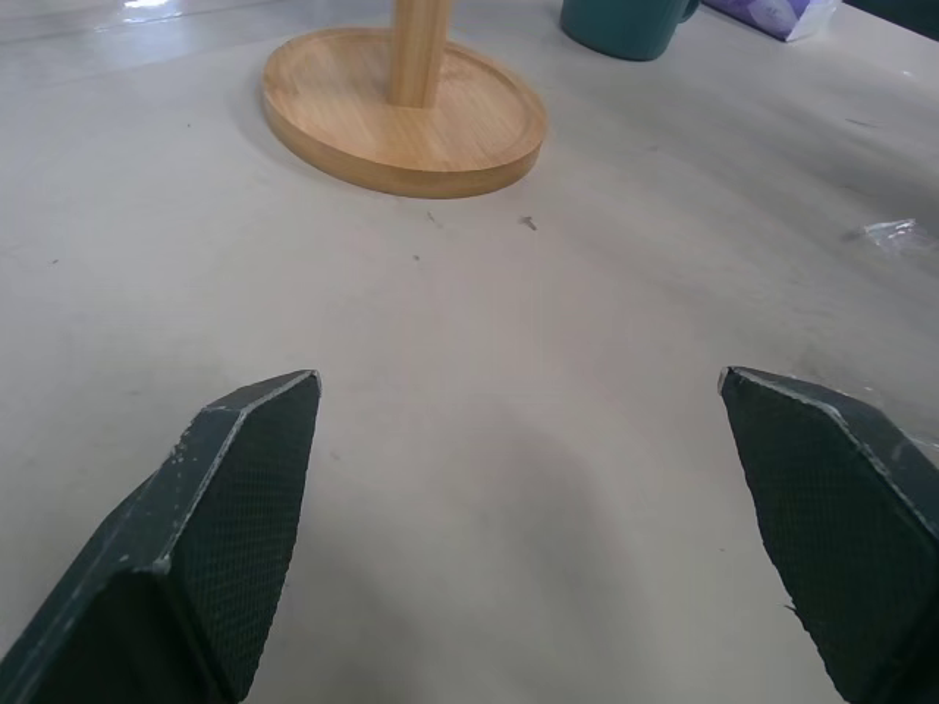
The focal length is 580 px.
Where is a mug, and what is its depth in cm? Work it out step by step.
Location: (634, 30)
Opposite edges: (564, 30), (674, 30)
Span in the image = 674 − 564 = 110 px
Real span ≈ 6.4 cm
Depth = focal length × real span ÷ span in the image = 580 × 6.4 ÷ 110 = 33.7 cm
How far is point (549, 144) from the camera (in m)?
0.25
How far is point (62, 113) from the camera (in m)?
0.19
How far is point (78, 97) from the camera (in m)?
0.20
